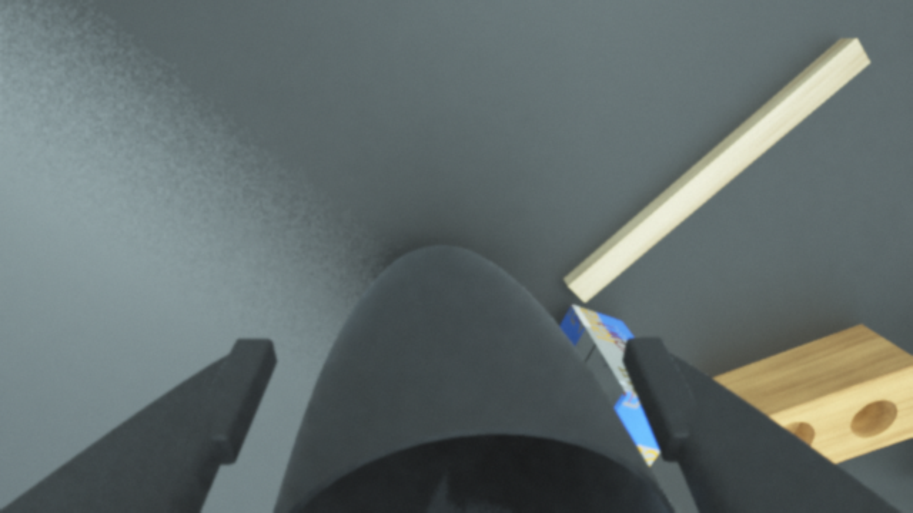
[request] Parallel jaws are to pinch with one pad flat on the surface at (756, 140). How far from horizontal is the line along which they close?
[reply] 90 degrees
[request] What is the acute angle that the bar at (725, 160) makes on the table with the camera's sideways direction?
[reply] 44 degrees
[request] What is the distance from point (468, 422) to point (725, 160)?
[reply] 15 centimetres
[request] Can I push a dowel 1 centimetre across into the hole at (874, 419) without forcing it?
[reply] Yes
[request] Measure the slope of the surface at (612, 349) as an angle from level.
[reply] 90 degrees
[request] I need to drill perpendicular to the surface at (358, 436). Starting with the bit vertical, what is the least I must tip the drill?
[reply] 90 degrees
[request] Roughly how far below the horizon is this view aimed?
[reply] 66 degrees
